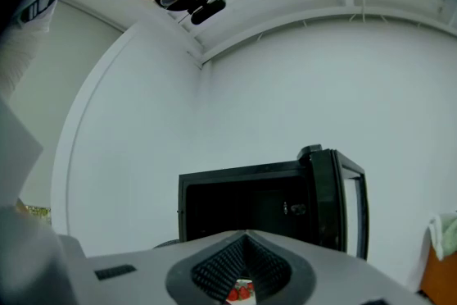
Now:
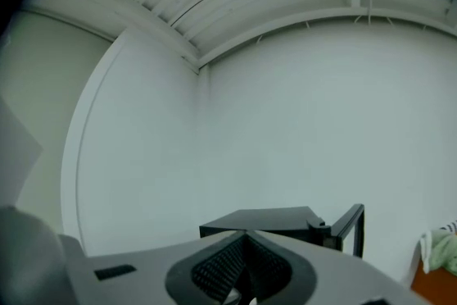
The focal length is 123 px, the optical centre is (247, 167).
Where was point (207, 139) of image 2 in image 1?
[205, 127]
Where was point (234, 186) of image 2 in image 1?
hidden
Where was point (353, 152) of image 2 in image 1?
[350, 132]
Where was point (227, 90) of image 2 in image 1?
[227, 82]
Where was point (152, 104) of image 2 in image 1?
[156, 90]
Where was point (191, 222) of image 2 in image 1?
hidden
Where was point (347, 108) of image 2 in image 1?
[342, 93]
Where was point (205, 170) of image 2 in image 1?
[201, 156]
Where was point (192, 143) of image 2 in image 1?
[190, 130]
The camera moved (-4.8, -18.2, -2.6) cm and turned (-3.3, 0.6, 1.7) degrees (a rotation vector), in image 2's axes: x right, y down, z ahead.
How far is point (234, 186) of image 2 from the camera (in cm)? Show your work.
Match in image 1: hidden, so can't triangulate
Depth by eye ≈ 98.1 cm
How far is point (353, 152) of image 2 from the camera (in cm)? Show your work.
Match in image 1: (350, 132)
Lens distortion: too large to triangulate
Depth by eye ≈ 66.5 cm
